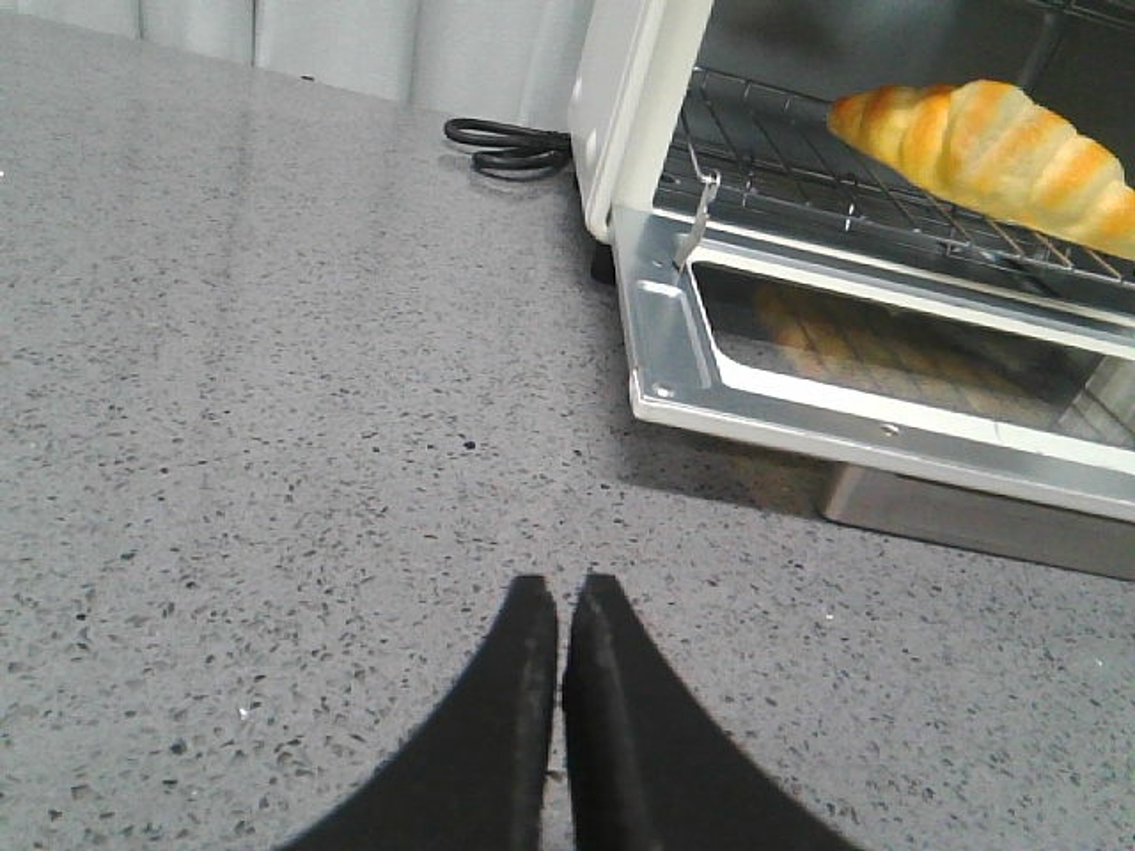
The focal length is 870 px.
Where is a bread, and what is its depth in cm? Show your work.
Position in the image: (976, 142)
Opposite edges: (973, 208), (1017, 88)
Apparent size = sqrt((1017 - 973)^2 + (208 - 88)^2) = 128 px
Physical size ≈ 5.6 cm
Distance from the camera = focal length * physical size / apparent size = 870 * 5.6 / 128 = 38.1 cm
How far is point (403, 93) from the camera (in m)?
0.628
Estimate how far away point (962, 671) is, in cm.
24.0
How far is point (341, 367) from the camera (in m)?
0.299
